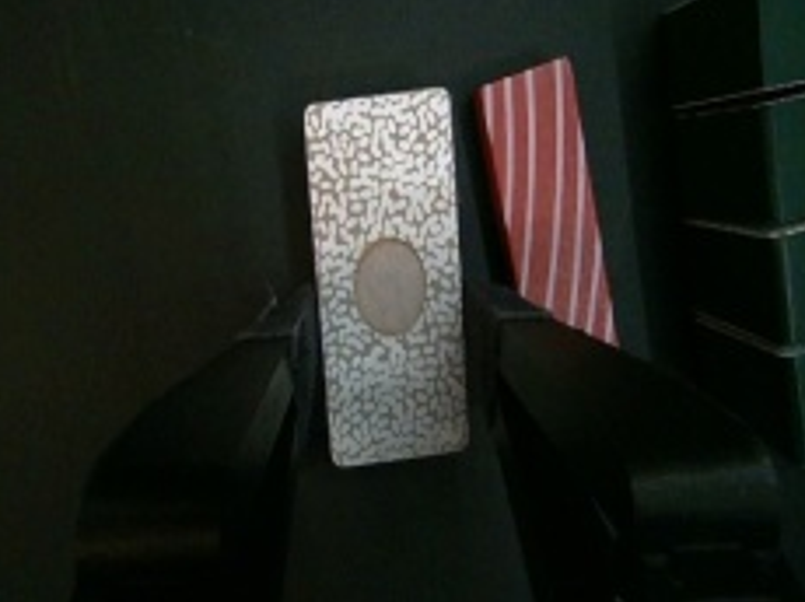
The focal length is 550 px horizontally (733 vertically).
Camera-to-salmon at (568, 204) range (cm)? 14.6 centimetres
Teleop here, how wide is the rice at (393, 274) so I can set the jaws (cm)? 3.5 centimetres
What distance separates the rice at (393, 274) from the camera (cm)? 13.6 centimetres
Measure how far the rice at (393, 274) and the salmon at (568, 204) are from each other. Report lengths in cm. 5.0 centimetres
